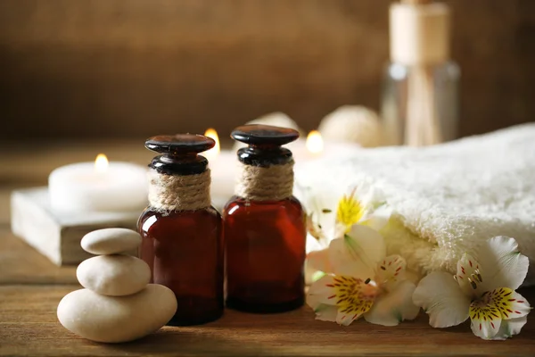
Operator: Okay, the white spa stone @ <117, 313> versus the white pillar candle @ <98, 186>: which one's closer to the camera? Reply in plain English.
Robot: Going with the white spa stone.
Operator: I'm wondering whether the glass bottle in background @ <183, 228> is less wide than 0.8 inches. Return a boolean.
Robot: false
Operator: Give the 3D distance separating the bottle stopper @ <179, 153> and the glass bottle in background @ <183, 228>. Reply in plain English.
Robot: Looks like 1.6 inches.
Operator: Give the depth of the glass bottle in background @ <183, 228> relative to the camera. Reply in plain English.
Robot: About 26.4 inches.
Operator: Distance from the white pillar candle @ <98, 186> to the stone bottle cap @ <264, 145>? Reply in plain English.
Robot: Around 6.6 inches.
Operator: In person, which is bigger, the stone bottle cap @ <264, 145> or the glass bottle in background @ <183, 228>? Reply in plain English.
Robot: The glass bottle in background is the bigger object.
